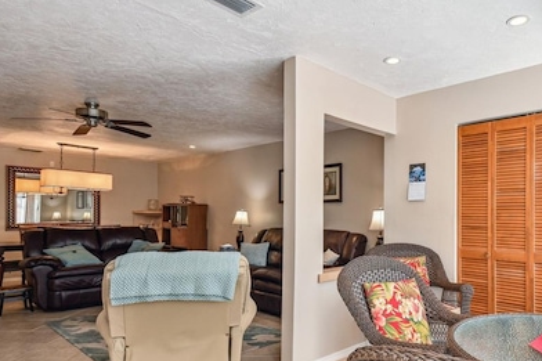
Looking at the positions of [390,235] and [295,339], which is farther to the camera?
[390,235]

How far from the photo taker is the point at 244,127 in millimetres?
5918

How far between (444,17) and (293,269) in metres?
1.99

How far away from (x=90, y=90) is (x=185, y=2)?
2.30m

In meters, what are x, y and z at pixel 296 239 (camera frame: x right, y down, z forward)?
(0.21, 0.46, 3.00)

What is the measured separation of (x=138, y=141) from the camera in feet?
23.4

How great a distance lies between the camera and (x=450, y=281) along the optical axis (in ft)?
11.0

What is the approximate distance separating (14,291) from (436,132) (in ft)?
17.5

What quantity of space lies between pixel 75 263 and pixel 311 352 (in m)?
3.96

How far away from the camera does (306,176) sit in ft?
10.1

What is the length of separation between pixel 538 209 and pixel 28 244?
6348 mm

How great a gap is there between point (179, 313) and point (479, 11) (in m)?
2.55

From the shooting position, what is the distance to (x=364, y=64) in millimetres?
3207

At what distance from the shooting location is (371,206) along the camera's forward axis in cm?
508

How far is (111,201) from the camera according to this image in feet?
29.9

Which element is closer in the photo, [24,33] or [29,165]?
[24,33]

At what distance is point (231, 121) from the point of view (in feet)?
18.1

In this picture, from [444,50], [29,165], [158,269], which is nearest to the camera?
[158,269]

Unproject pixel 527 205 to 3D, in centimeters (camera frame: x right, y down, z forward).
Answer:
(213, 20, 299)

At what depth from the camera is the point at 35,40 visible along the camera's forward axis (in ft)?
10.7

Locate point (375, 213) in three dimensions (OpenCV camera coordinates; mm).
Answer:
(1251, 397, 4542)

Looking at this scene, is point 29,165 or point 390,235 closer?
point 390,235

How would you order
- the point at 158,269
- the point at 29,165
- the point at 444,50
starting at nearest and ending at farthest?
the point at 158,269 → the point at 444,50 → the point at 29,165
